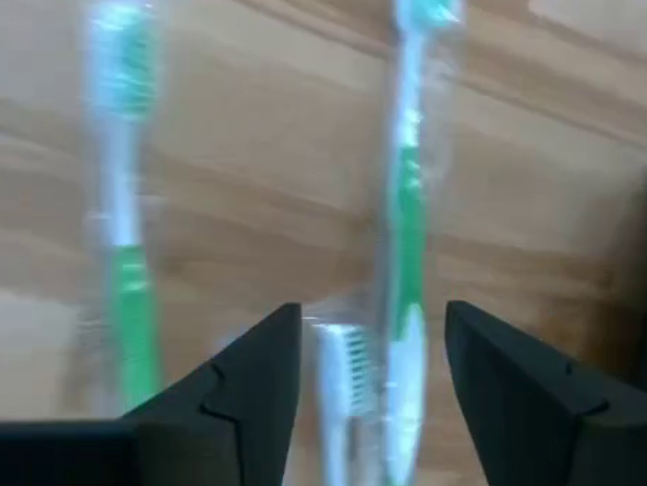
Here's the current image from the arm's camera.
is the camera less than 300mm away from the green-handled toothbrush at 404,196
(yes/no)
Answer:
Yes.
Along the viewing direction, how far away is the surface at 597,220? (in mm)
Answer:
It's 170mm away.
is the surface at 486,405 further away than 100mm from cam
(yes/no)
Answer:
No.
What's the extra depth of the surface at 133,215 beyond the surface at 500,360? (in mm)
Answer:
Depth difference is 64mm.
Range to the surface at 23,455? (in mm)
Answer:
Estimated at 36mm.
Estimate the camera's range to the surface at 306,325. (in mm)
Answer:
Depth: 156mm.
